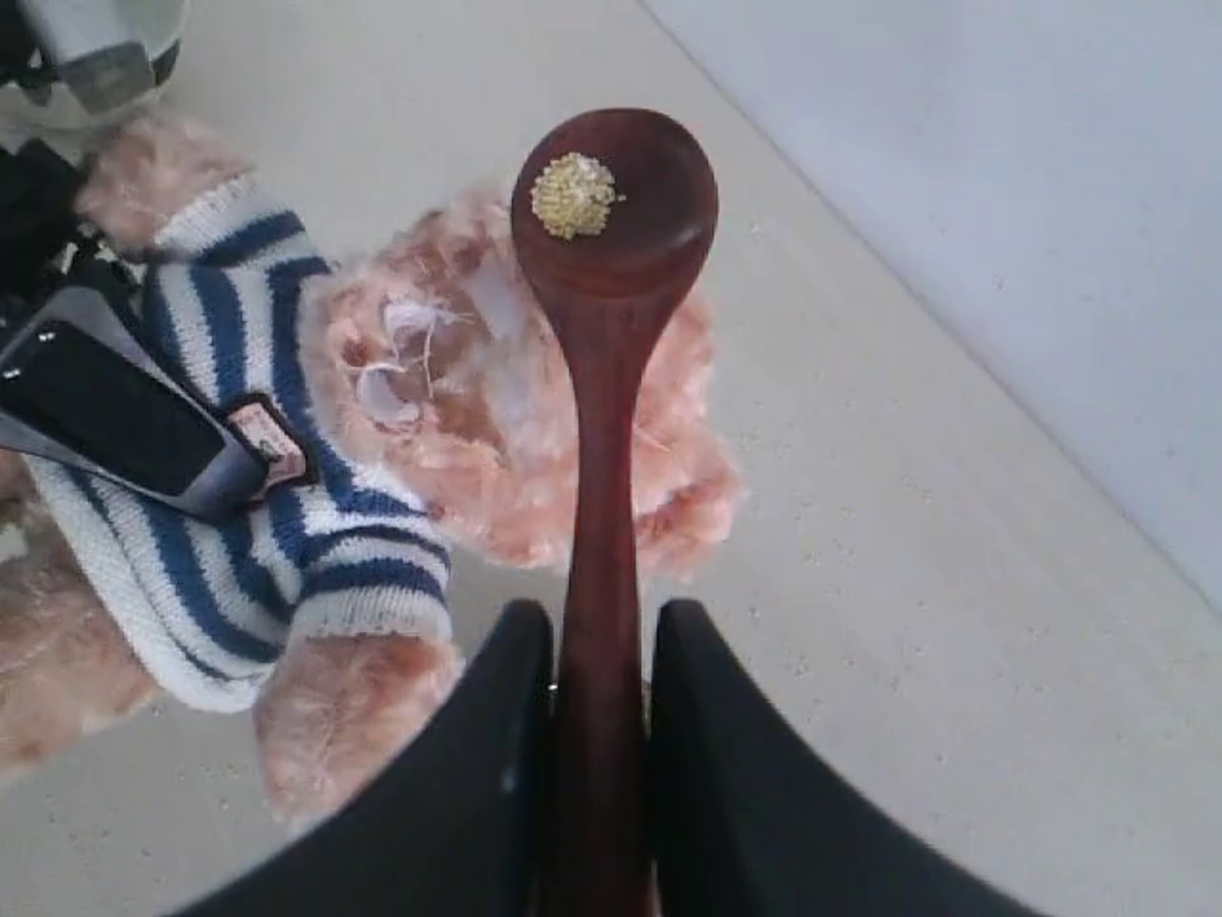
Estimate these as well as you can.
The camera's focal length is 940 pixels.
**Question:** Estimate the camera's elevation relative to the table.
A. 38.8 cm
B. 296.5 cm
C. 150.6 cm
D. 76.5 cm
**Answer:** A

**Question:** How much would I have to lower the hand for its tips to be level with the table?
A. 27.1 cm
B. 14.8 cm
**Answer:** A

